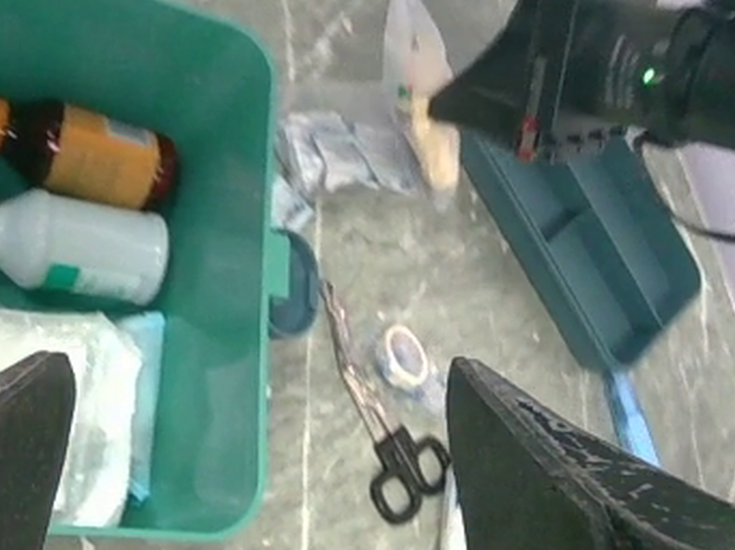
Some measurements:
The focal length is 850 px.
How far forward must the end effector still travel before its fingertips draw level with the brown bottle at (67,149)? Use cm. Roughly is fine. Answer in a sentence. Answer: For the fingertips to be even with the brown bottle at (67,149), the arm must advance 22 cm.
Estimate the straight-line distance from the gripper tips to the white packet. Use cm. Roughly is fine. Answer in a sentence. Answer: Measured at the fingertips, my distance to the white packet is 24 cm.
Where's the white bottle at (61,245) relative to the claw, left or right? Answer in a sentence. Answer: To line up with the white bottle at (61,245), the gripper must shift left.
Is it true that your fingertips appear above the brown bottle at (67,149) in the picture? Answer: No.
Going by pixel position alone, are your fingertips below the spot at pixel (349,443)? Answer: No.
